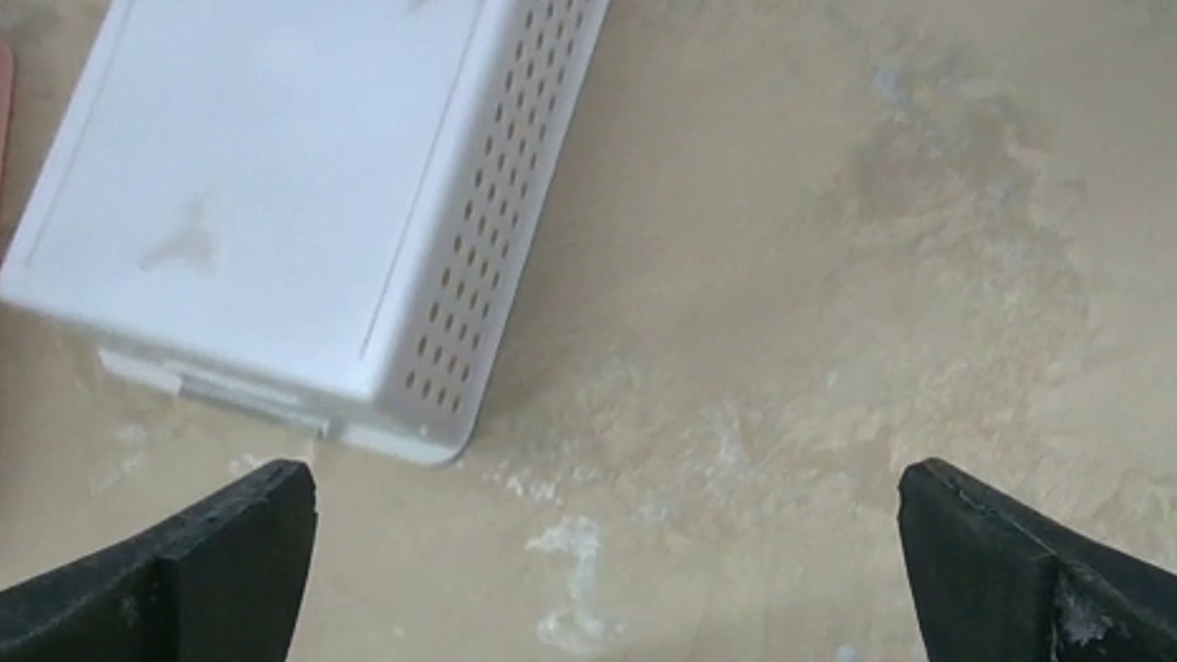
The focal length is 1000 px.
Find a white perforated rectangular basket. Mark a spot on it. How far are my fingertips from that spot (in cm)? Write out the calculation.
Where the fingertips would meet: at (605, 483), depth ≈ 15.0 cm
White perforated rectangular basket: at (284, 210), depth ≈ 40.1 cm
Forward = object depth - fingertip depth = 40.1 - 15.0 = 25.1 cm
Right of the fingertips ≈ -13.2 cm
Down from the fingertips ≈ -8.3 cm
Total distance = √(forward² + right² + down²) = √(25.1² + (-13.2)² + (-8.3)²) = 29.5 cm
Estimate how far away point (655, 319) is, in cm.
45.0
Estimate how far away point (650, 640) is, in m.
0.419
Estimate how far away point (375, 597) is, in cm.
44.6
